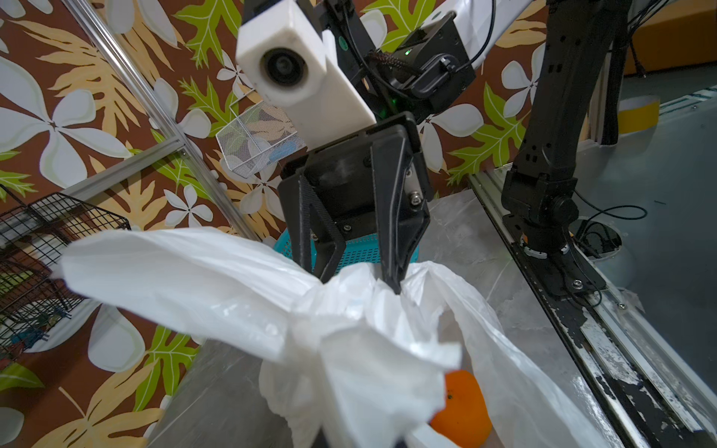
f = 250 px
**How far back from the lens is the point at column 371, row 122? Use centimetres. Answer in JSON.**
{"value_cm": 16.4}

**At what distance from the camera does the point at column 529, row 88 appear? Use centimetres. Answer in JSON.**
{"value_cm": 57.1}

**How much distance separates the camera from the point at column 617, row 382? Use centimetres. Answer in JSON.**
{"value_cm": 28.5}

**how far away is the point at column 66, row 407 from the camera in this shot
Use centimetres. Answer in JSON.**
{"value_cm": 40.3}

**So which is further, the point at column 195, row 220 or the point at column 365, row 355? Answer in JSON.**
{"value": "point at column 195, row 220"}

